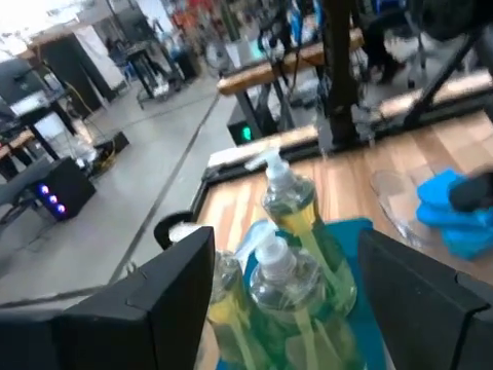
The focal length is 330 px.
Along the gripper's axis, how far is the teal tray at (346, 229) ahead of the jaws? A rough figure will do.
34 centimeters.
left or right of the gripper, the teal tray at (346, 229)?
Right.
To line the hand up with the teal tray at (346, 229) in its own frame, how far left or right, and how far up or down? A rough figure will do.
11 centimeters right, then 17 centimeters down.
